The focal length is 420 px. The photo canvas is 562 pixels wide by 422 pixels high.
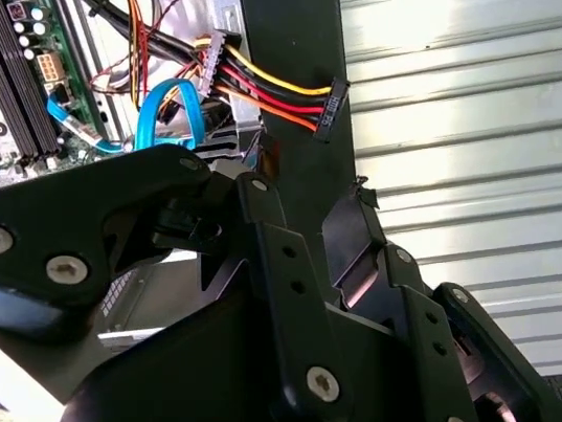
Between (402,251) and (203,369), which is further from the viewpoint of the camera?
(402,251)

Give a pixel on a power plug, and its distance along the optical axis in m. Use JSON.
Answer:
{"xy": [330, 109], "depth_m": 0.153}

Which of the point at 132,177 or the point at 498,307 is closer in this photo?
the point at 132,177

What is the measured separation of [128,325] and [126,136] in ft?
0.55

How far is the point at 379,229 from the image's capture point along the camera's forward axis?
13.5cm

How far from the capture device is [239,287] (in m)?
0.09

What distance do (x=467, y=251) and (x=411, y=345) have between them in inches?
13.82

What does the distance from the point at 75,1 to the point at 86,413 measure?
33.7 cm

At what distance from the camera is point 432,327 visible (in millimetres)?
93

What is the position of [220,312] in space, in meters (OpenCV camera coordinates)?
(-0.011, 0.019, 0.078)

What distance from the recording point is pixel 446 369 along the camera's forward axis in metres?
0.08

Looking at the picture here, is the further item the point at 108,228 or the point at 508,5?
the point at 508,5

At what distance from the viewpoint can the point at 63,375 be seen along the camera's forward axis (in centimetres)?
6.4

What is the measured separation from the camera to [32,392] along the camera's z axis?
0.06 meters

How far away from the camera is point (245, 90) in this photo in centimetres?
16.4

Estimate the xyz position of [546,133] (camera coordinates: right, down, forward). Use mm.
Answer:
(225, -66, 350)

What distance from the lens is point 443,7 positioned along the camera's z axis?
31.1cm

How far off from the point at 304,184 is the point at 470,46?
224 millimetres
